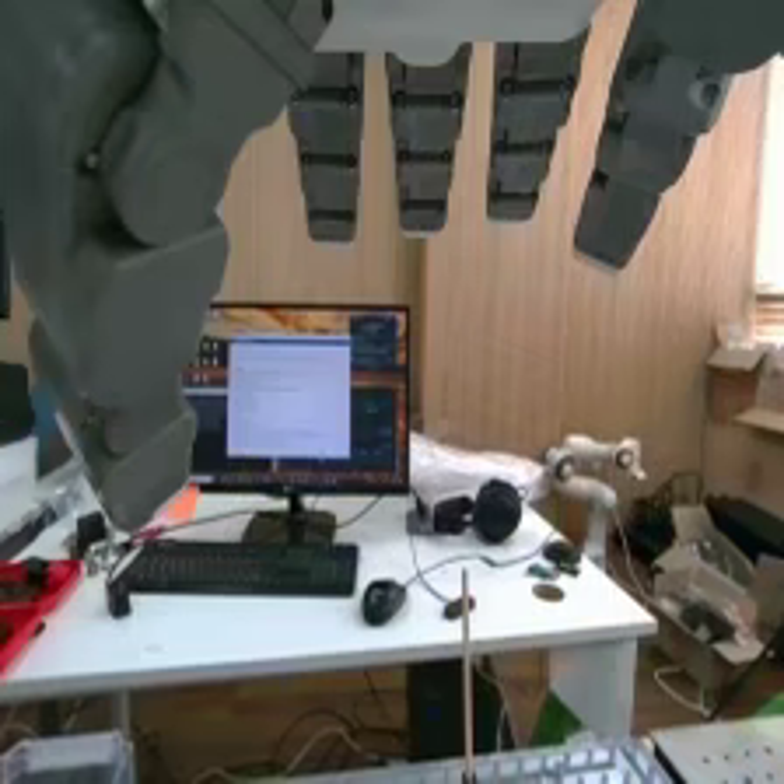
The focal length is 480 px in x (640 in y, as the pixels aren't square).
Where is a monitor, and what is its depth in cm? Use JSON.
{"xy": [292, 400], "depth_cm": 106.9}
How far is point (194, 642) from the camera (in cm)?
73.0
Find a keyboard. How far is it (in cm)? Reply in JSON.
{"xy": [166, 565], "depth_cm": 91.0}
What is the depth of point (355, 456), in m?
1.07
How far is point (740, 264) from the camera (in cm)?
295.6
